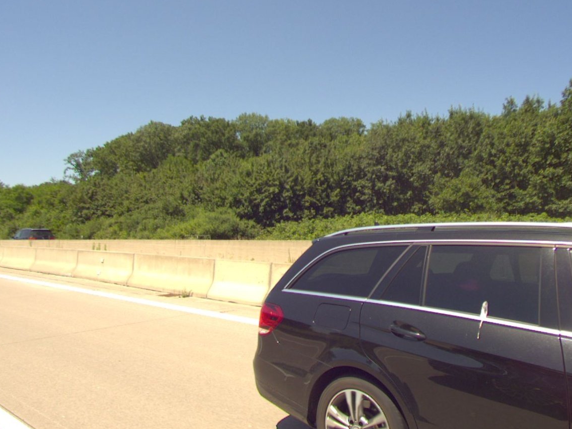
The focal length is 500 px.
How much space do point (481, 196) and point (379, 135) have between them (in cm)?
2358

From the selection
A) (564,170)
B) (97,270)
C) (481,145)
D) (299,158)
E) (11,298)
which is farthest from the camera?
(299,158)

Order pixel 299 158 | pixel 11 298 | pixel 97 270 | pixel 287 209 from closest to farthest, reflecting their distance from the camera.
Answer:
pixel 11 298 → pixel 97 270 → pixel 287 209 → pixel 299 158

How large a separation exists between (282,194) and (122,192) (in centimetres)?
2898

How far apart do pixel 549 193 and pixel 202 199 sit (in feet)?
129

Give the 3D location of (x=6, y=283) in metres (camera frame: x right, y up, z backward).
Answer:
(-8.05, -1.95, -15.03)

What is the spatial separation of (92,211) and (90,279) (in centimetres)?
6644

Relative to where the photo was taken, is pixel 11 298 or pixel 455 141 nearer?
pixel 11 298

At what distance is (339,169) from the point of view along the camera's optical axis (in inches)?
2348

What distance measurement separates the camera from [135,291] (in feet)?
40.9

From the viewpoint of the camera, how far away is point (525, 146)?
48.2 meters

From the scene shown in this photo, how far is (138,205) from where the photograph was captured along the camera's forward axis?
235ft

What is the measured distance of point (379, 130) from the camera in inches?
2670

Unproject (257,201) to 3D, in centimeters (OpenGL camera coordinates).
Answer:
(-308, 132, -5523)

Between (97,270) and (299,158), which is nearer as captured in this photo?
(97,270)

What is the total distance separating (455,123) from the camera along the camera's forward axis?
178 feet

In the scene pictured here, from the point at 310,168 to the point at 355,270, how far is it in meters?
57.5

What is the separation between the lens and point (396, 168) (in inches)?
2236

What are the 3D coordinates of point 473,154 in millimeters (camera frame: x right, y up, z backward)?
(19674, 6135, -51221)

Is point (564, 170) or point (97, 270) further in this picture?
point (564, 170)

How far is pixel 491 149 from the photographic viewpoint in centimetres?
5068

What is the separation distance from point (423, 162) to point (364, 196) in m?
8.06

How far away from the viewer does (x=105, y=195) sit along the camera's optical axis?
75559 millimetres
